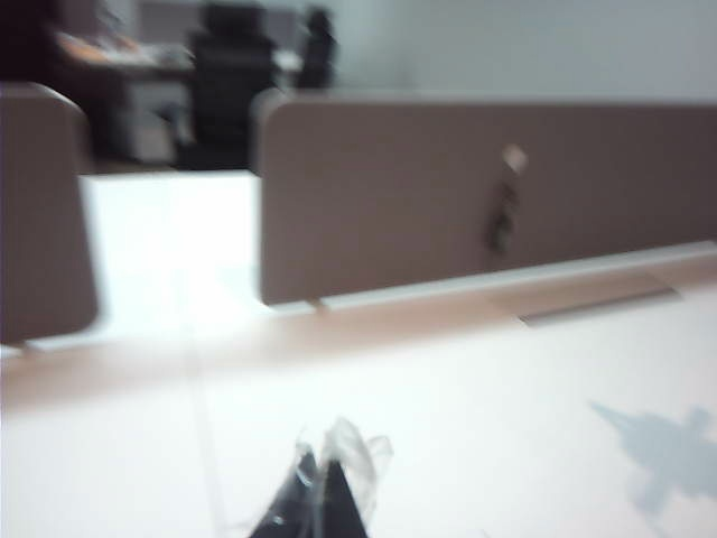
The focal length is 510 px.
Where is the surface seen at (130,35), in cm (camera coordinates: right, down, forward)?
(-162.4, -160.8, 349.5)

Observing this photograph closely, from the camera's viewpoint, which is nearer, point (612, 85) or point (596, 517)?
point (596, 517)

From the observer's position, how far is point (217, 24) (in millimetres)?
2586

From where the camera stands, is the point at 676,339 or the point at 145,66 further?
the point at 145,66

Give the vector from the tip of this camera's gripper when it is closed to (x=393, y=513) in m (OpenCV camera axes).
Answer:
(0.034, 0.200, 0.405)

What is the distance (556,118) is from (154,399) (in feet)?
2.339

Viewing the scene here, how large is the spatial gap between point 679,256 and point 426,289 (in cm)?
61.7

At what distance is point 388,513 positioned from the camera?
499 millimetres

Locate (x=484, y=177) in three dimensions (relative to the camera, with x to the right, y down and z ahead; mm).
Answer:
(187, -149, 817)

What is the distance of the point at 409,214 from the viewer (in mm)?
794

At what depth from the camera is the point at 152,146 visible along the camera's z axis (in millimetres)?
3436

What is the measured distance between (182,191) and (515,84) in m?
1.573

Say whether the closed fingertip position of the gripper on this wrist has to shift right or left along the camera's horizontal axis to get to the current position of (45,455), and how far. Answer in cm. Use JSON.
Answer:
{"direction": "left", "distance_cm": 32.2}

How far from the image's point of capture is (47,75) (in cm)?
249.6

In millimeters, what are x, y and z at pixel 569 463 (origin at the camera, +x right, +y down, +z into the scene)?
(227, 218, 576)

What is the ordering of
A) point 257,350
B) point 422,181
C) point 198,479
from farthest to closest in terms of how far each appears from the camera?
point 422,181 → point 257,350 → point 198,479

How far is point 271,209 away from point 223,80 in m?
2.245

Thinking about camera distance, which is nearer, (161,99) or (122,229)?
(122,229)

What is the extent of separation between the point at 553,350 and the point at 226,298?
1.686 feet

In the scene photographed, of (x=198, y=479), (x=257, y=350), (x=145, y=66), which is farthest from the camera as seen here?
(x=145, y=66)

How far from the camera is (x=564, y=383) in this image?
2.294ft

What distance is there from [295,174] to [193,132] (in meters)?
2.308

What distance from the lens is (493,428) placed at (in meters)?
0.614

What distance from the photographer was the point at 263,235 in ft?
2.324

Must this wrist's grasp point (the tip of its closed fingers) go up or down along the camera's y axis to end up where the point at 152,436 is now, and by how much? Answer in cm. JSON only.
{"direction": "down", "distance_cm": 14.4}

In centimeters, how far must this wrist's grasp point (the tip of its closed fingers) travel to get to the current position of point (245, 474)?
47.8

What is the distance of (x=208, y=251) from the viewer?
0.951 m
